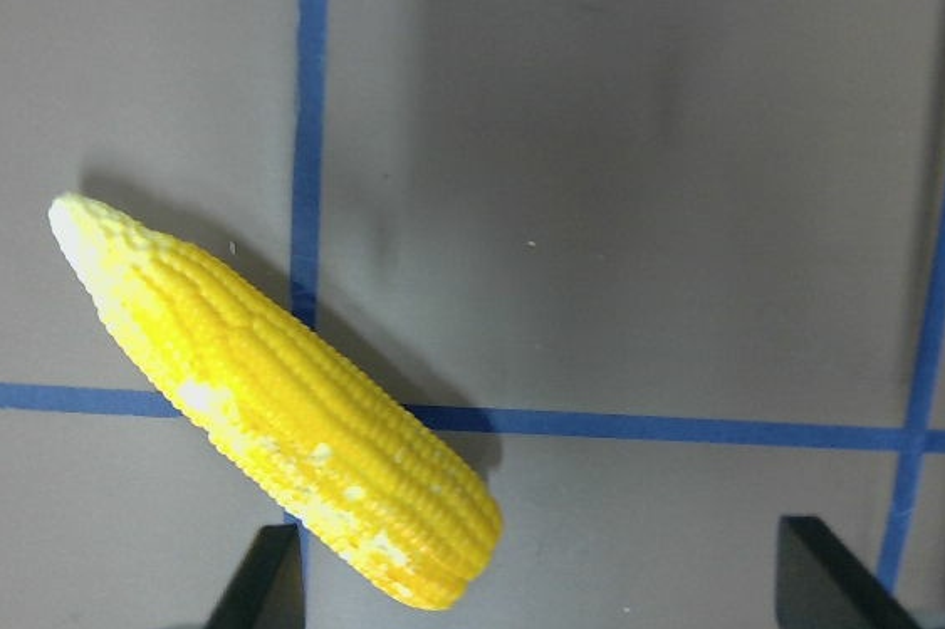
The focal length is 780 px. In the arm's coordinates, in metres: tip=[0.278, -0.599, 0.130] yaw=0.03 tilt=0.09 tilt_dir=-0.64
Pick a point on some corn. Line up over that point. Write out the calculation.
Corn: pixel (276, 396)
Spot straight below the gripper: (481, 347)
Offset right in the picture ≈ -0.070 m
Offset up in the picture ≈ -0.002 m
Picture right, in the arm's axes = (cos(yaw), sin(yaw)) = (cos(0.03), sin(0.03)) = (1.000, 0.030)
Picture up, in the arm's axes = (-sin(yaw), cos(yaw)) = (-0.030, 1.000)
Move = offset right × picture right + offset up × picture up = -0.070 × (1.000, 0.030) + (-0.002) × (-0.030, 1.000) = (-0.070, -0.004) m
New position = tip + move = (0.278, -0.599) + (-0.070, -0.004) = (0.208, -0.603) m
Length of the move = √((-0.070)² + (-0.004)²) = 0.070 m
Already lined up (within 0.02 m)? 0.070 ≥ 0.02, so no
